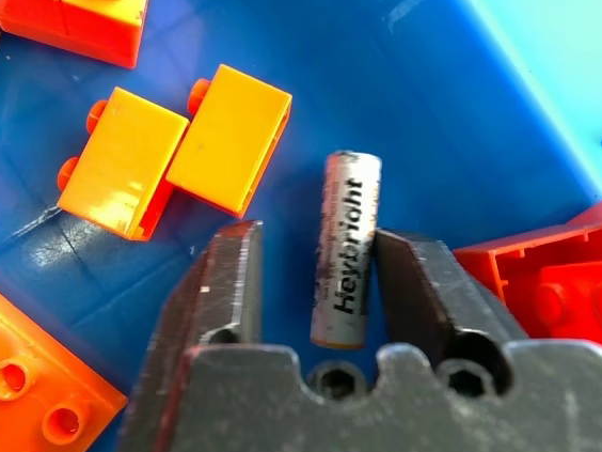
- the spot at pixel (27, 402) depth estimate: 91 millimetres
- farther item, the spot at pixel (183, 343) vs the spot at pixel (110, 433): the spot at pixel (110, 433)
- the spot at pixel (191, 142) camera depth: 95 millimetres
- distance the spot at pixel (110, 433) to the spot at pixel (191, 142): 75 millimetres
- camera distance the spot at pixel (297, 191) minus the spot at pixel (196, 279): 40 millimetres
